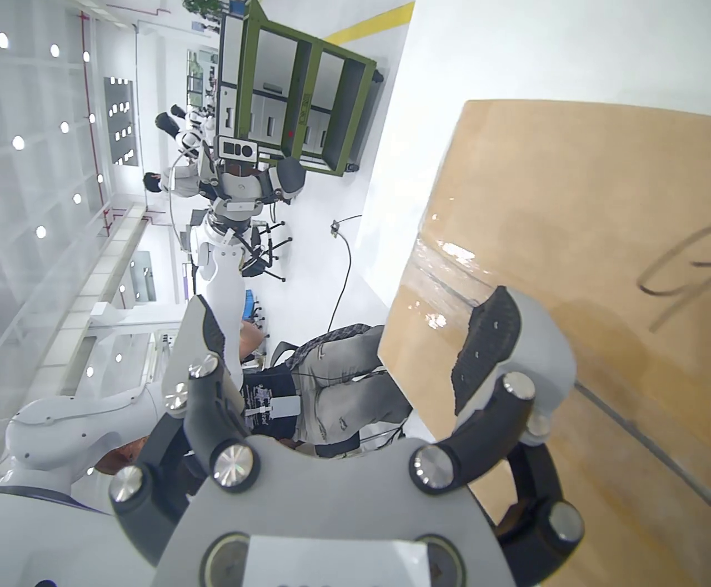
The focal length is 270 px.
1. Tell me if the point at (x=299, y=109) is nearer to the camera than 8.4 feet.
Yes
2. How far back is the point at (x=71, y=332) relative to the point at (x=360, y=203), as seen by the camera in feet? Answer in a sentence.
The additional distance from the camera to the point at (x=71, y=332), beyond the point at (x=360, y=203), is 7.3 feet.
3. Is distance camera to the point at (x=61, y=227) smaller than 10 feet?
No
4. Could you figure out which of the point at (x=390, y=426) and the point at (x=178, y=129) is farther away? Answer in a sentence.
Of the point at (x=390, y=426) and the point at (x=178, y=129), the more remote from the camera is the point at (x=178, y=129).
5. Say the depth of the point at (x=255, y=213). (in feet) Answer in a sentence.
Measured from the camera, the point at (x=255, y=213) is 1.4 feet away.
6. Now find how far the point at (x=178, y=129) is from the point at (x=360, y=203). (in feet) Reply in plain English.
Straight-line distance, the point at (x=360, y=203) to the point at (x=178, y=129): 7.6 feet.
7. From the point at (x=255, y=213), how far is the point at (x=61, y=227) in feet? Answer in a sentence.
The actual distance between the point at (x=255, y=213) and the point at (x=61, y=227) is close to 20.4 feet.
